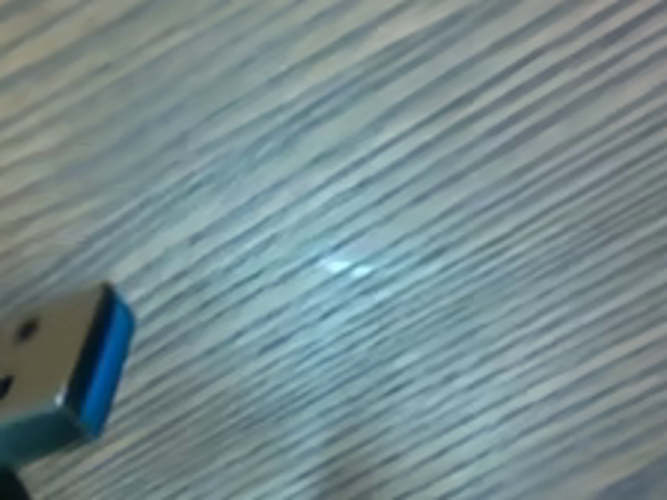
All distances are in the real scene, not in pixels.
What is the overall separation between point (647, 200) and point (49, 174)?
12.1 centimetres

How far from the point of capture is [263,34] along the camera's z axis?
21.3 cm

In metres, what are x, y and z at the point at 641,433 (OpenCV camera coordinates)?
(0.053, 0.033, 0.190)

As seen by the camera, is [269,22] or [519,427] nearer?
[519,427]

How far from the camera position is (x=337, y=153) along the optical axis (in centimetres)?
20.6

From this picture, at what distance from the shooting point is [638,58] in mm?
204

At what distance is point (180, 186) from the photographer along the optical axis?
20.9 cm

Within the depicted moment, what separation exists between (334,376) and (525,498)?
1.60 inches

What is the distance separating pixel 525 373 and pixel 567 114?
51 mm

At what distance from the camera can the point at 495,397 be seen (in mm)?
194

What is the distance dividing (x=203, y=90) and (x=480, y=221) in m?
0.064

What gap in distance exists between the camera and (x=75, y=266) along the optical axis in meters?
0.207

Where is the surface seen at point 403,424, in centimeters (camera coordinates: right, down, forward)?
(1.2, 3.4, 19.5)

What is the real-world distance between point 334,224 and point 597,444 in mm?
63

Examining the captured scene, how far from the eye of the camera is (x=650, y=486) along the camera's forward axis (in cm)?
18.9

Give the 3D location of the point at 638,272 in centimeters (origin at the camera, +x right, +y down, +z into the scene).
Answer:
(5.3, 0.4, 19.6)

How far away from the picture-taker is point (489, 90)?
206mm

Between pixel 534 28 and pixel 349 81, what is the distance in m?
0.036

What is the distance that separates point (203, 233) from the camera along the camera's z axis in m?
0.206
